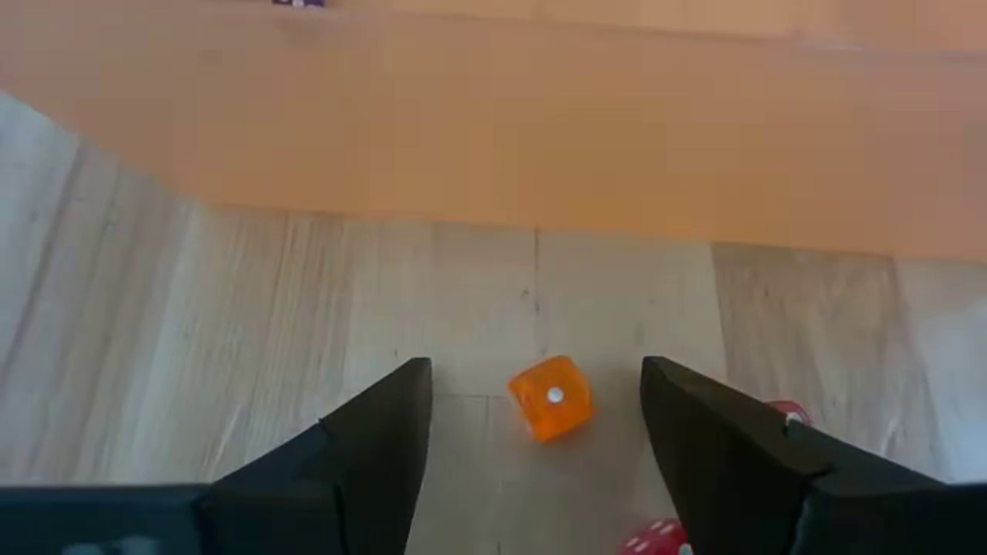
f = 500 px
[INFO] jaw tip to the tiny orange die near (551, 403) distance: 0.8cm
